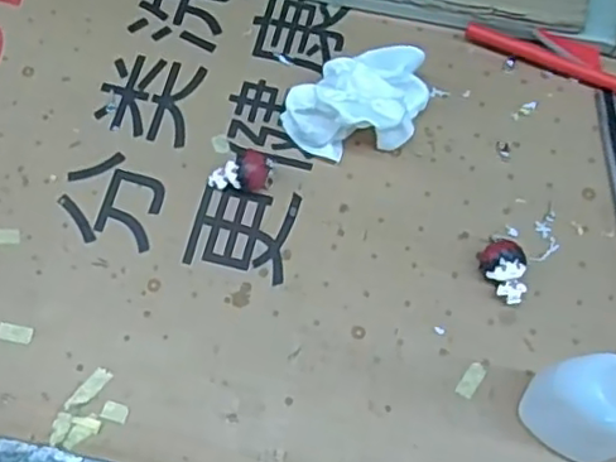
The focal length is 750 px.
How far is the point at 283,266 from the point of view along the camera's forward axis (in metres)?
0.362

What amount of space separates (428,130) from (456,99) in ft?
0.083

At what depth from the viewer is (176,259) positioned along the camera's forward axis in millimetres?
360

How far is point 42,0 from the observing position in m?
0.419

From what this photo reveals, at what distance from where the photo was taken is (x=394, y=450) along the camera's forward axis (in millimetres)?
332

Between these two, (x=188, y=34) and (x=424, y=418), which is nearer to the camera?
(x=424, y=418)

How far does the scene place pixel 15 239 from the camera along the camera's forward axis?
360 mm

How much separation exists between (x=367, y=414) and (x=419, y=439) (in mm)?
25

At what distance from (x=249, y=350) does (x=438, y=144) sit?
14.7cm

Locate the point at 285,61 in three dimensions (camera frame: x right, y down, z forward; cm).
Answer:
(-1.2, -9.2, 41.1)

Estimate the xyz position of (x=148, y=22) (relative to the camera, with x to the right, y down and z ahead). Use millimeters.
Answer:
(-88, -115, 416)

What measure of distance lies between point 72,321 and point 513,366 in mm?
204

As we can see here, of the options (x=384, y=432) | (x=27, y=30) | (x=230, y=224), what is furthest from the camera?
(x=27, y=30)

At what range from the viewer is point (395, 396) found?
13.40 inches

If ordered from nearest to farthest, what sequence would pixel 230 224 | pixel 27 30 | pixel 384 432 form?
pixel 384 432 → pixel 230 224 → pixel 27 30

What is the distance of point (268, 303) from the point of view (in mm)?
354

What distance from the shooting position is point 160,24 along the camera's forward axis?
1.366 feet

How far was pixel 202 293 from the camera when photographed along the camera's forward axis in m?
0.354

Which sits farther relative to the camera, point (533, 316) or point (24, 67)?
point (24, 67)

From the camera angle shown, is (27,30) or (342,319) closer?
(342,319)

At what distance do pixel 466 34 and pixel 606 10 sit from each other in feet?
0.254

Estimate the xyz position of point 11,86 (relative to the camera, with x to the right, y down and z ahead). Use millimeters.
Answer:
(-156, -76, 393)

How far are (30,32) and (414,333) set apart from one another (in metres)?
0.260
